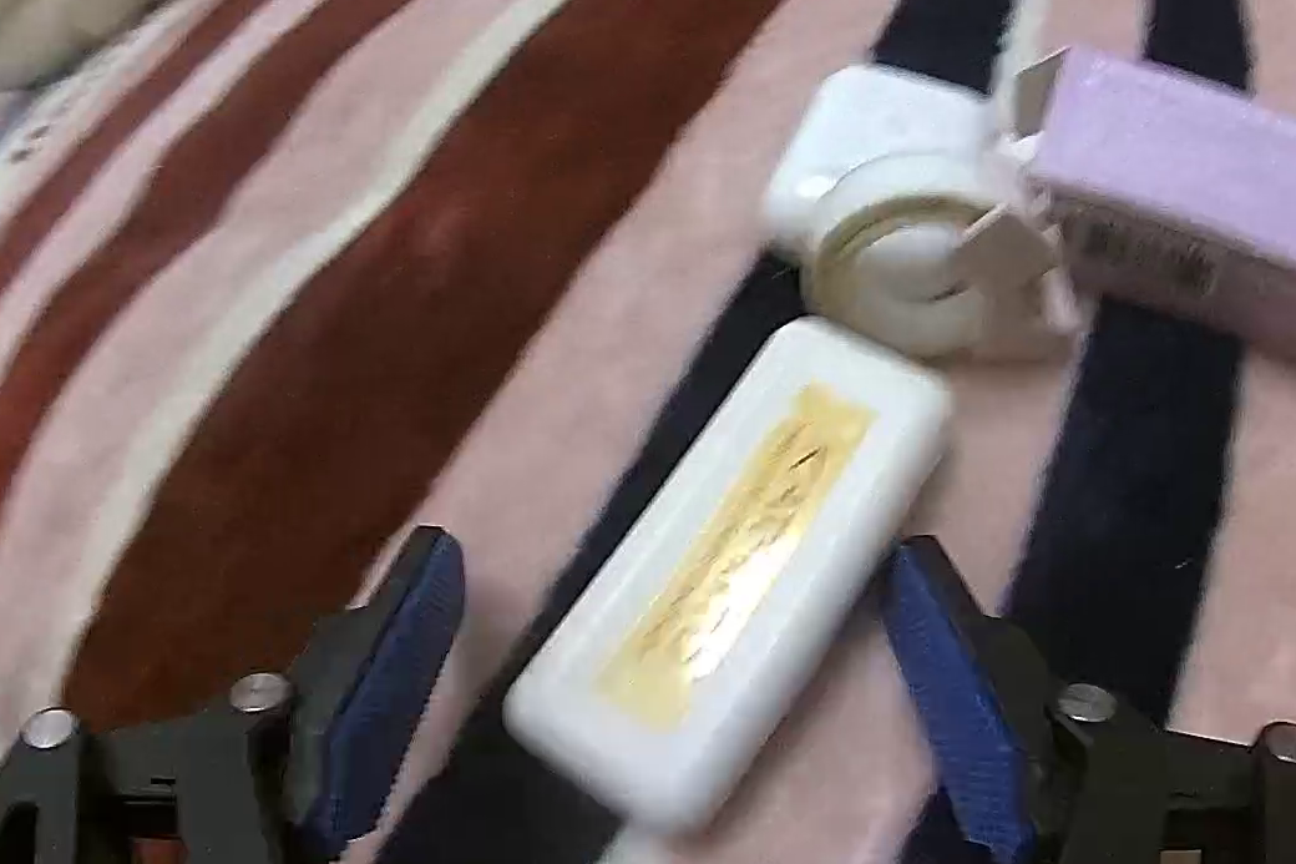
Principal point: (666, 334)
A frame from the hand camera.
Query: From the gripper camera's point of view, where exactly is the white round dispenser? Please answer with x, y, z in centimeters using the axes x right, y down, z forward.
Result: (4.2, -1.4, 12.2)
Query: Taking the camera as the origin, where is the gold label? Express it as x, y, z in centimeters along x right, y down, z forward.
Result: (0.9, 3.6, 10.6)
